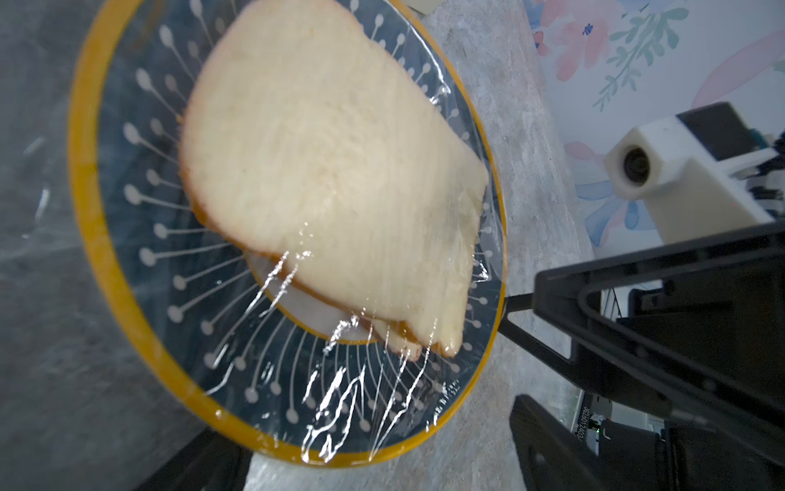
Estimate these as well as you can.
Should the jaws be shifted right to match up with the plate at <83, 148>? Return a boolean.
False
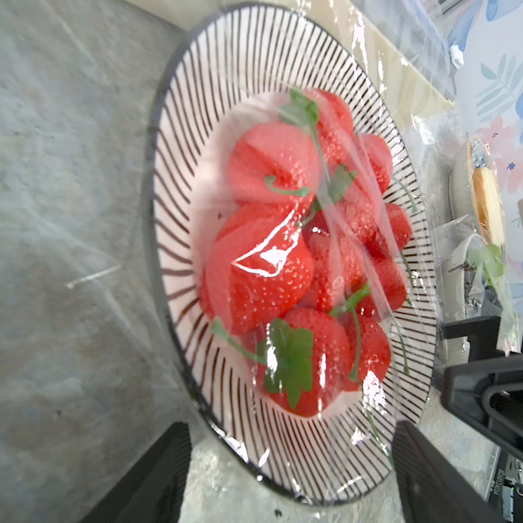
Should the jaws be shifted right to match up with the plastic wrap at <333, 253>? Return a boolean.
True
